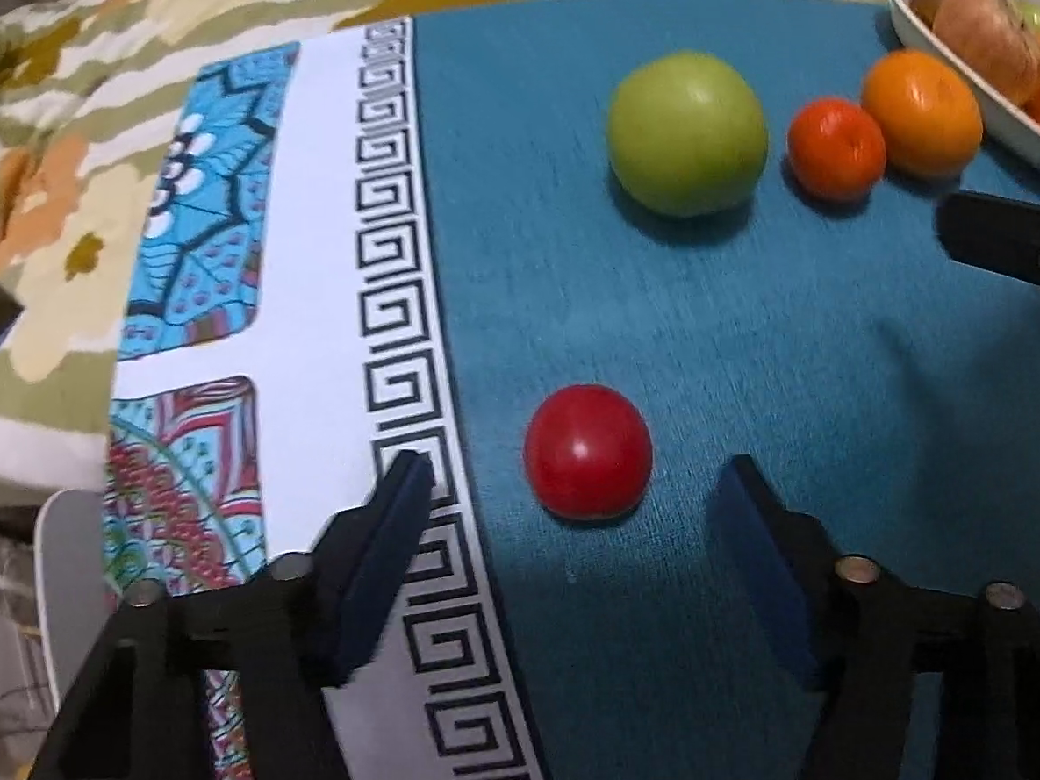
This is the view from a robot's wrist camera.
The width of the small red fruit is 3 centimeters.
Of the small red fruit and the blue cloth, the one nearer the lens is the small red fruit.
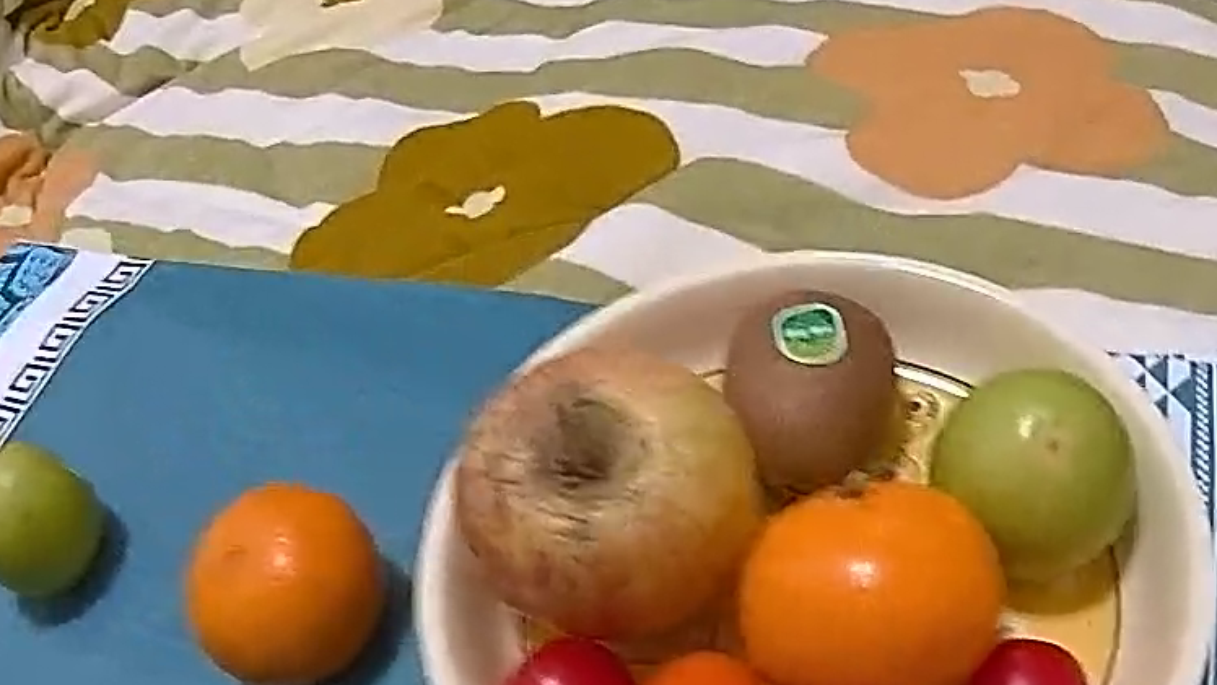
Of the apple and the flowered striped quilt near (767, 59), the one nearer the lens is the apple.
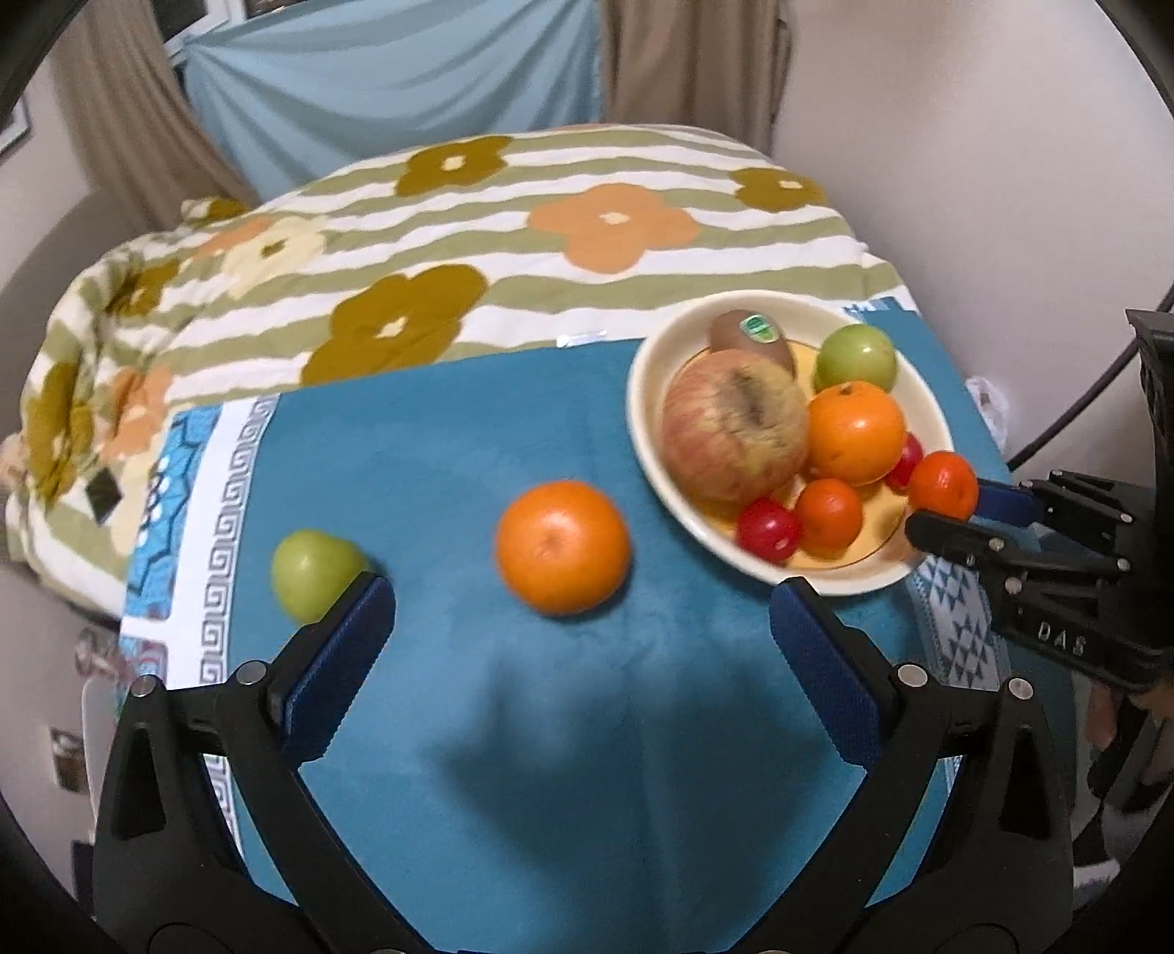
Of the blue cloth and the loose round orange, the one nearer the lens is the loose round orange.
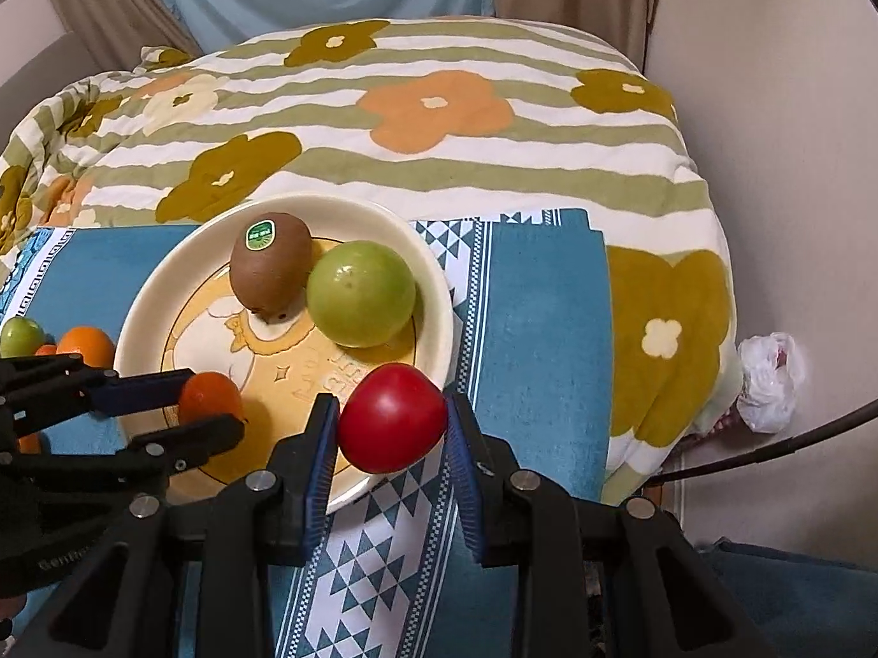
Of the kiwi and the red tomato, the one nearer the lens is the red tomato.
